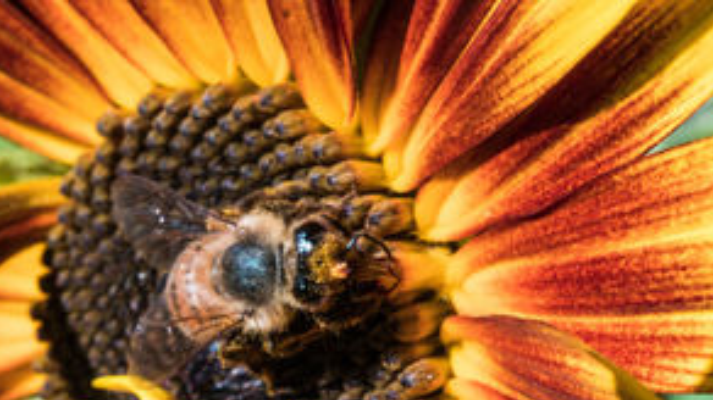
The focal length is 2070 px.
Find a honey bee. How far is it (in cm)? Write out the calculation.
Pixel: (242, 276)
Endpoints: (135, 250), (394, 286)
Size in the image = √((394 − 135)² + (286 − 250)²) = 261 px
True size ≈ 1.5 cm
Distance from the camera = focal length × true size ÷ size in the image = 2070 × 1.5 ÷ 261 = 11.9 cm
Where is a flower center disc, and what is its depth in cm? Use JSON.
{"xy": [245, 174], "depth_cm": 12.3}
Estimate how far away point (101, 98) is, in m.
0.129
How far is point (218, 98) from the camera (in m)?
0.123
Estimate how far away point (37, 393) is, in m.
0.138
